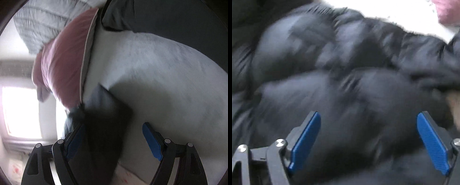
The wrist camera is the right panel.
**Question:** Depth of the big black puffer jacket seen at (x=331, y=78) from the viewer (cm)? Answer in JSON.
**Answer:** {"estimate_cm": 18.5}

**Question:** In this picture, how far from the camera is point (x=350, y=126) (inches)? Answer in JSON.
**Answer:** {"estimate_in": 6.1}

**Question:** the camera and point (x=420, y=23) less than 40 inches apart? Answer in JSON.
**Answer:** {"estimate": true}

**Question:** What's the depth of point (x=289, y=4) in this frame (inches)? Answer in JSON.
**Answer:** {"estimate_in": 11.3}

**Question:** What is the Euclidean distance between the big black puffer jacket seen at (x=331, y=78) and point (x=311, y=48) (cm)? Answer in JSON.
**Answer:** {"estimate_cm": 6.6}

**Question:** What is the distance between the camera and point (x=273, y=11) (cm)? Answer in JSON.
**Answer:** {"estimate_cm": 27.0}

